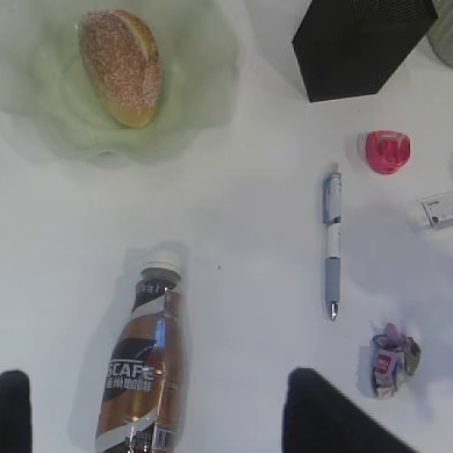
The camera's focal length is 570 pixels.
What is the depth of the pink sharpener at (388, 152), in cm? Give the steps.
True size ≈ 4.0 cm
Edge pixels: (388, 130), (388, 173)
Size in the image = 173 − 130 = 43 px
Depth = focal length × true size ÷ size in the image = 570 × 4.0 ÷ 43 = 53.0 cm
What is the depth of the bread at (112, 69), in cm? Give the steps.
True size ≈ 6.2 cm
Edge pixels: (87, 73), (158, 63)
Size in the image = √((158 − 87)² + (73 − 63)²) = 72 px
Depth = focal length × true size ÷ size in the image = 570 × 6.2 ÷ 72 = 49.1 cm
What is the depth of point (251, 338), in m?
0.484
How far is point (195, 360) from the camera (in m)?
0.474
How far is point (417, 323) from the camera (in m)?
0.502
